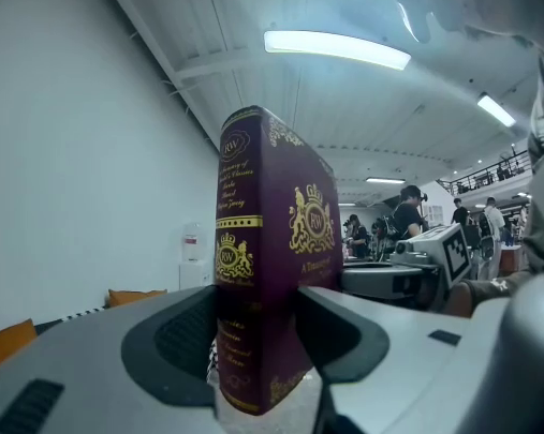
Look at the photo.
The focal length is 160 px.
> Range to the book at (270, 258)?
88 millimetres.
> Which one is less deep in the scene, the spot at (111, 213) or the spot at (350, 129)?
The spot at (111, 213).
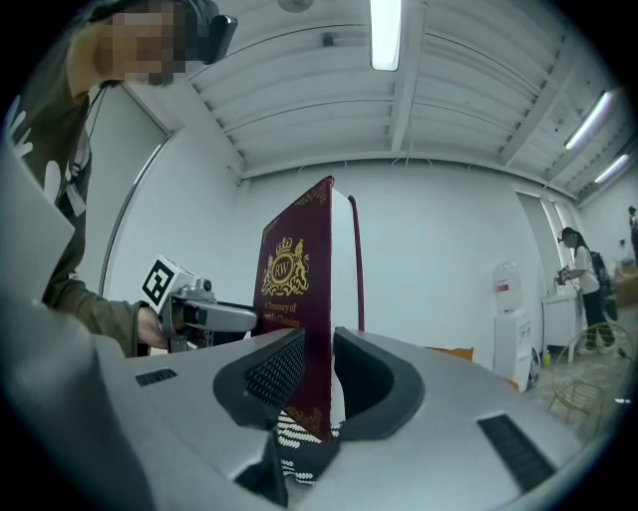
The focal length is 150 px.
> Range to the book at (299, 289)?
126 millimetres.
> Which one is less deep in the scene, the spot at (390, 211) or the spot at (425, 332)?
The spot at (425, 332).
